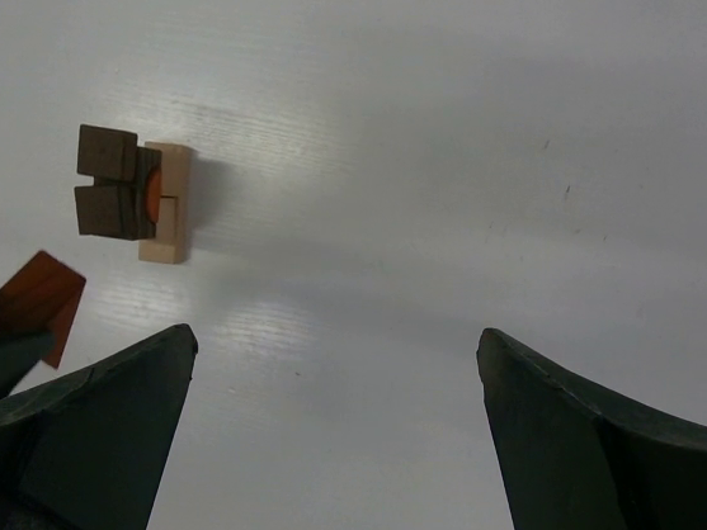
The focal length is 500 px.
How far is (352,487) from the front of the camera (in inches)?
15.68

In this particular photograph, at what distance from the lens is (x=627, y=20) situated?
34.0 cm

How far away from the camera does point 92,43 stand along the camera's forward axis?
0.38m

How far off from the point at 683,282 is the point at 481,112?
189 millimetres

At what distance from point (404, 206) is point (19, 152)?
1.010 ft

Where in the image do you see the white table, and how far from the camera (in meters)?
[469, 127], 0.358 meters

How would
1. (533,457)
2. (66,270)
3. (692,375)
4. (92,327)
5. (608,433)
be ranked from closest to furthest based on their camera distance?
(608,433), (533,457), (66,270), (692,375), (92,327)

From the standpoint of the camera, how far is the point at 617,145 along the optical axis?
1.145 ft

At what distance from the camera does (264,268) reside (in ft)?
1.26

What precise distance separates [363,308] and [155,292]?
0.17 metres

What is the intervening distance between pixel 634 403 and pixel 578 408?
0.01 metres

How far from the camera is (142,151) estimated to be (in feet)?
1.02

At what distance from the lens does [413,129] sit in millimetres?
362

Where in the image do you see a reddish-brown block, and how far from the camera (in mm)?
[37,298], 230 mm

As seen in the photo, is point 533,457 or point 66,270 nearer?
point 533,457

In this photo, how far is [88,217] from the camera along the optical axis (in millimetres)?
302

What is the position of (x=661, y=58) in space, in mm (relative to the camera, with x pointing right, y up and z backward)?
(210, 140, -340)

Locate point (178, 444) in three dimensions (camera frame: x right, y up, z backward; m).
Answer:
(-0.146, -0.149, -0.409)

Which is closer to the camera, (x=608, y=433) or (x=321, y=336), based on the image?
(x=608, y=433)
